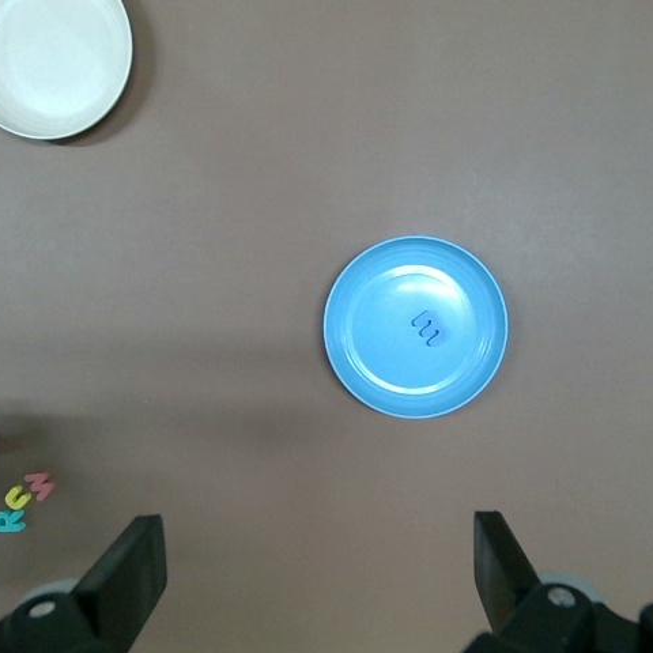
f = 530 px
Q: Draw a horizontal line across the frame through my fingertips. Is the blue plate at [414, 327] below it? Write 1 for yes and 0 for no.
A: 0
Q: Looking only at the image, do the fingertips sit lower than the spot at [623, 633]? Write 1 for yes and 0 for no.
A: 0
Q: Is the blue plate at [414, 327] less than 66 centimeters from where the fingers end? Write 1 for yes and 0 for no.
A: 1
